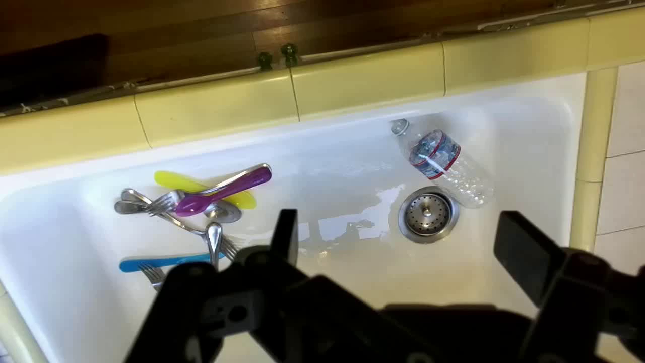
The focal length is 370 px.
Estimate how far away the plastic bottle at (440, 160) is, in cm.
56.7
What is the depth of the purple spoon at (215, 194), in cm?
57.6
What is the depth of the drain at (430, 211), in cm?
66.2
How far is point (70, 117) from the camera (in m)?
0.356
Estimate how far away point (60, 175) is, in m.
0.390
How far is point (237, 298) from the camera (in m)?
0.112
